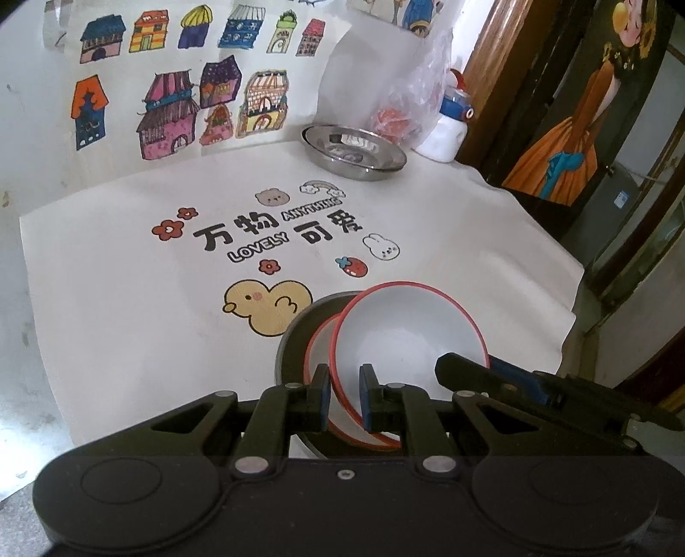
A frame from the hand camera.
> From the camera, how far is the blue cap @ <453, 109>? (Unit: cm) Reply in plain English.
51.6 centimetres.
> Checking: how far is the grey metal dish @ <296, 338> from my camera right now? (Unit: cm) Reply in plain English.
It's 17.5 centimetres away.
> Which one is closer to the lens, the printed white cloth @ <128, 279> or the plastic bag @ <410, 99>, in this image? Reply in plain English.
The printed white cloth.
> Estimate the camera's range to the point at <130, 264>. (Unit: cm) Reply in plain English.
I'd say 23.0 centimetres.
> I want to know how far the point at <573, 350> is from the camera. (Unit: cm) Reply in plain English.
Somewhere near 138.8 centimetres.
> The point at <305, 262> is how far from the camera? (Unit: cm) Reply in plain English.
The depth is 29.4 centimetres.
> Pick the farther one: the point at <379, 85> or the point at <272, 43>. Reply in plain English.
I think the point at <379, 85>.
